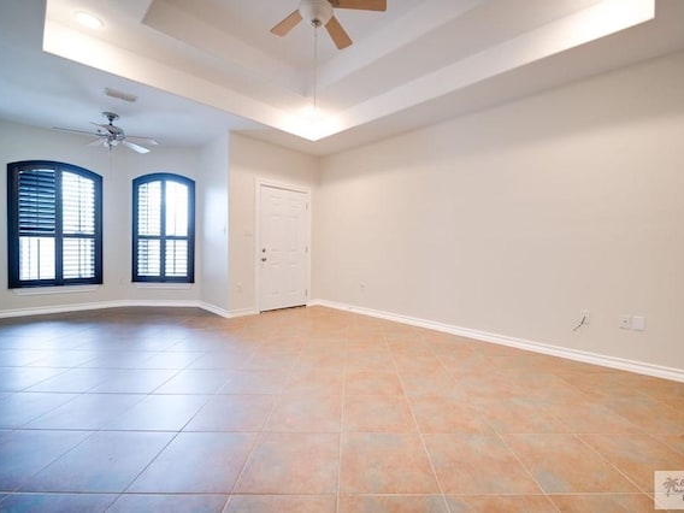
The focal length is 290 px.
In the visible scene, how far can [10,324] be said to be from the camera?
4.18 metres

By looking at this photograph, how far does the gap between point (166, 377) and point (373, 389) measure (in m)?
1.77

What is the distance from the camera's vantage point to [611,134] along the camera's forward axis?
2651mm

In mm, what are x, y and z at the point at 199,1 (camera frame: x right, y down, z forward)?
(-1355, -2442, 2900)

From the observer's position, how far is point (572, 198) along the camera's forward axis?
2.89m

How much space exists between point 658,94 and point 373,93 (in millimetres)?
2852

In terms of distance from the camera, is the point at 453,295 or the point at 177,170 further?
the point at 177,170

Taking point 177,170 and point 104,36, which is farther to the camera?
point 177,170

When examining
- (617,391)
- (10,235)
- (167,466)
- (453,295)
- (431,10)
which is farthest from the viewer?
(10,235)

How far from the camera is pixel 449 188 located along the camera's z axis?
3851 mm

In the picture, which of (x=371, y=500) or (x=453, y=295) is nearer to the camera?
(x=371, y=500)

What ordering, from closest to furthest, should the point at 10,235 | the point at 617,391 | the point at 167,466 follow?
the point at 167,466 → the point at 617,391 → the point at 10,235

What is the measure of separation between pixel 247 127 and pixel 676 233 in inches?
196

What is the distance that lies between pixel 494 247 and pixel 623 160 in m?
1.40

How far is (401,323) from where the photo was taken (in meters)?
4.34

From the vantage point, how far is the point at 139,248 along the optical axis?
5.61 metres

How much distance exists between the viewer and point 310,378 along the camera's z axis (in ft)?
8.32

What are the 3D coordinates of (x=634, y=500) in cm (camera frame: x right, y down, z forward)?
(134, 112, 126)

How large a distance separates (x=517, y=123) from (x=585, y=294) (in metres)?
2.01

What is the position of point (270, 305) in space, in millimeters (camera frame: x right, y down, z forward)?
(-1196, 831, 5067)

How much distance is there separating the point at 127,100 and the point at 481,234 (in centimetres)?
458

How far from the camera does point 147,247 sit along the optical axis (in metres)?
5.62

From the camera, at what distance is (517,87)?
3.00 m
